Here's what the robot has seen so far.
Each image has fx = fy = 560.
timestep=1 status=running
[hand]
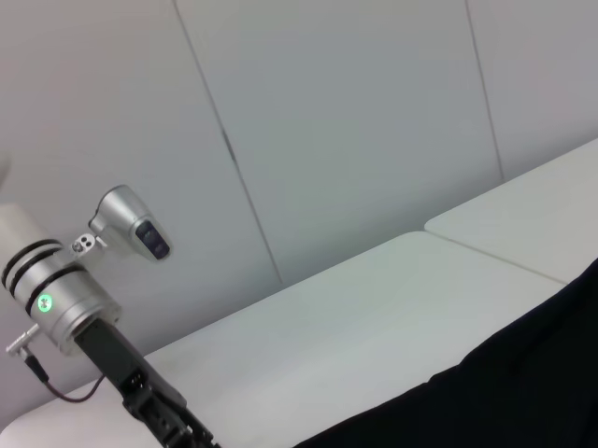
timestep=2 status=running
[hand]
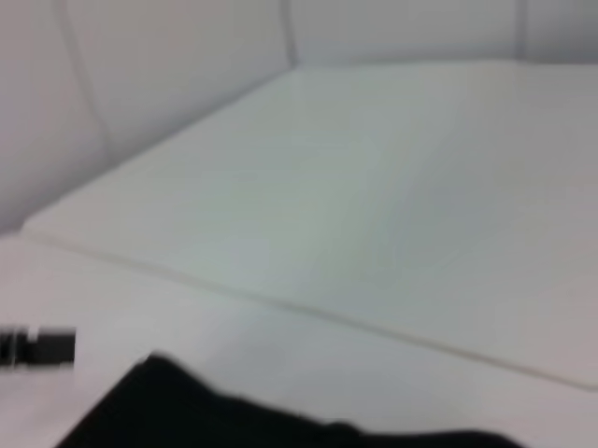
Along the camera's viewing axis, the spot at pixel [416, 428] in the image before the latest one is 0.446 m out.
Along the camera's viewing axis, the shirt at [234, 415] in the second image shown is 0.348 m out.
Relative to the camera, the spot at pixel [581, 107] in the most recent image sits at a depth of 0.653 m.
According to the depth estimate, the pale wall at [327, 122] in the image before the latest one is 0.811 m from the camera.
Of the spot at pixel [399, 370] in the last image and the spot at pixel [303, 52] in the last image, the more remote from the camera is the spot at pixel [303, 52] in the last image.
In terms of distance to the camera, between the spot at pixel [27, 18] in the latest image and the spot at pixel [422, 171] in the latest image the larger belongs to the spot at pixel [27, 18] in the latest image.
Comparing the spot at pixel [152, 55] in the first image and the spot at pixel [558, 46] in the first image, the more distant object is the spot at pixel [558, 46] in the first image.
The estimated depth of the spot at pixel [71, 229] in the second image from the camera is 0.644 m.
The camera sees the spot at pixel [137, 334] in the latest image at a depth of 0.446 m.
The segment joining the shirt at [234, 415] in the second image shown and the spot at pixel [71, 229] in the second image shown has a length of 0.386 m.
